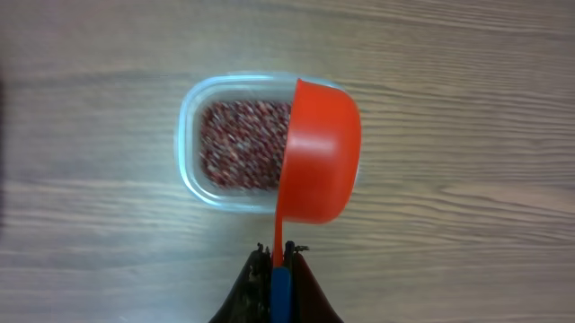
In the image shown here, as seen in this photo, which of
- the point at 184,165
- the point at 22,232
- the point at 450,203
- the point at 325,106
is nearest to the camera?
the point at 325,106

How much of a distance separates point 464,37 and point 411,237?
26.2 cm

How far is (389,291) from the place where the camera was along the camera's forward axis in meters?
0.342

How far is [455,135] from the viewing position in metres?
0.362

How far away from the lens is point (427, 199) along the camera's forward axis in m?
0.353

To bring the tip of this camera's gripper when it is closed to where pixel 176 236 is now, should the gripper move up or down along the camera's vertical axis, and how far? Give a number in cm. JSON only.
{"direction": "down", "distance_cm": 4.6}

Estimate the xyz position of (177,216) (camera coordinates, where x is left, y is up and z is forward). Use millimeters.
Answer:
(114, -60, 309)

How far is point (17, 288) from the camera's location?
28.4cm

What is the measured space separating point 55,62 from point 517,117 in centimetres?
54.5

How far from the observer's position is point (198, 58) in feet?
1.040

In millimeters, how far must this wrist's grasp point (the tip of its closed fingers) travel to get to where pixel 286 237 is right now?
237

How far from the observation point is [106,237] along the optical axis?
0.298 m

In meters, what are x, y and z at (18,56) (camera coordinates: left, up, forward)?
(0.267, 0.105, 0.290)

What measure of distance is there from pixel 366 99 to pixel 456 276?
0.246m

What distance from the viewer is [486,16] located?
0.374m

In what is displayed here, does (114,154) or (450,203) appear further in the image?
(450,203)

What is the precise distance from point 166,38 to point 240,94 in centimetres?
11.6

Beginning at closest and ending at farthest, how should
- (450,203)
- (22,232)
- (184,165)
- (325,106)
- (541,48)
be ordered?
(325,106), (184,165), (22,232), (450,203), (541,48)

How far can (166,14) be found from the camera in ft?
1.027

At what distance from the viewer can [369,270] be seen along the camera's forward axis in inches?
13.37

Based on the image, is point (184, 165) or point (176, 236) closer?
point (184, 165)

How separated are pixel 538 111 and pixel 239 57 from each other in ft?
1.290

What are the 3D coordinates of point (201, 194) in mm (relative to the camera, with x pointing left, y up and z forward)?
(69, -28, 243)

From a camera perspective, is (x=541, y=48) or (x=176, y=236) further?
(x=541, y=48)

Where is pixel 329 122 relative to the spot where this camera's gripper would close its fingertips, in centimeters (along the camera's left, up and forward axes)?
(-1.6, 4.9, 1.2)

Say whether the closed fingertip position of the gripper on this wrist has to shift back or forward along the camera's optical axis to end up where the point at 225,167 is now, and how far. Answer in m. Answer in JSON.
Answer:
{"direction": "forward", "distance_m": 0.197}

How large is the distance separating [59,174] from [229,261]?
19.5cm
